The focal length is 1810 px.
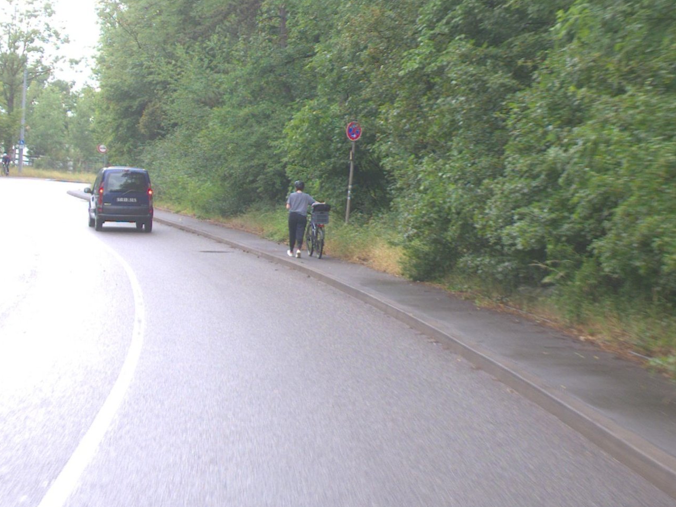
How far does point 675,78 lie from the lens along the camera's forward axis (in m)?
16.1

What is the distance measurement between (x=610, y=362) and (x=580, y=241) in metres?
4.17

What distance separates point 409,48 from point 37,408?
48.8 ft

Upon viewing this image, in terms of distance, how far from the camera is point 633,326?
17718mm

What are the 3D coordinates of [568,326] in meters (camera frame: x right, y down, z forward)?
(2.46, 0.77, 19.35)

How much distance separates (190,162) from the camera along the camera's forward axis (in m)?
72.6

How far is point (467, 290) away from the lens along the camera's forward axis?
25582mm

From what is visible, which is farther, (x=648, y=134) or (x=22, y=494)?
(x=648, y=134)

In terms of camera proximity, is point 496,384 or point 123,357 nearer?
point 496,384

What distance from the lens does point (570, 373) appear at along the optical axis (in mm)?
14425

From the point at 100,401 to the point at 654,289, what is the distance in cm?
733

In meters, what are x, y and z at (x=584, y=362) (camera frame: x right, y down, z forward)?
(2.13, 0.93, 15.63)

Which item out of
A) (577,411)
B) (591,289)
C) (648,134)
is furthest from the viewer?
(591,289)

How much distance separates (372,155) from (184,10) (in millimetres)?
29523

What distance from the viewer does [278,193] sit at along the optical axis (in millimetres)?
56523

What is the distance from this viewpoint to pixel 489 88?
82.1 ft

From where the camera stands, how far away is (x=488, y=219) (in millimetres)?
23125

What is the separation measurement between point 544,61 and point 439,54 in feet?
11.0

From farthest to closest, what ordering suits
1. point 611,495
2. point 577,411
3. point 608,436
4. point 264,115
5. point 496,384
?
point 264,115 → point 496,384 → point 577,411 → point 608,436 → point 611,495

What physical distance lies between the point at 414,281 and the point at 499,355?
438 inches

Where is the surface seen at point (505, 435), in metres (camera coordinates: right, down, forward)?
(1.09, 1.17, 11.76)

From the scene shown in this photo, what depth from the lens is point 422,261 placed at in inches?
1140

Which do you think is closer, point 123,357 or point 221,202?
point 123,357
